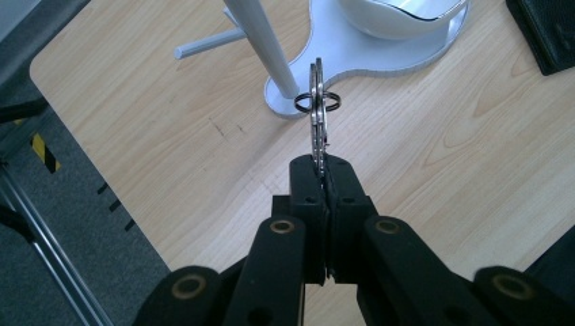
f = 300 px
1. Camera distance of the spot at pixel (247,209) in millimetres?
around 325 mm
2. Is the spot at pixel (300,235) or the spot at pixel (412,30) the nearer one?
the spot at pixel (300,235)
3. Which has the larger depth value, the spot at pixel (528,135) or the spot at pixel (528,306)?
the spot at pixel (528,135)
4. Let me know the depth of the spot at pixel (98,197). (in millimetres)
around 1045 mm
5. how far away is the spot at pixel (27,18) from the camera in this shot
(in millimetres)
around 1171 mm
